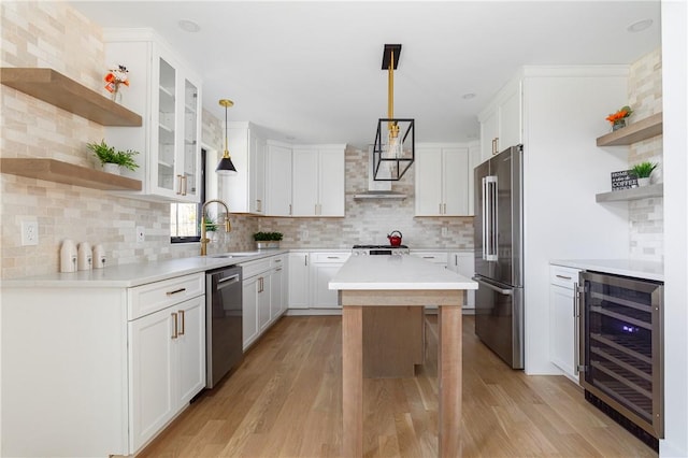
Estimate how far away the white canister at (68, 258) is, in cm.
199.4
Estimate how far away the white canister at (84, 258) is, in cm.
210.7
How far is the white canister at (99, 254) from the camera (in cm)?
220.7
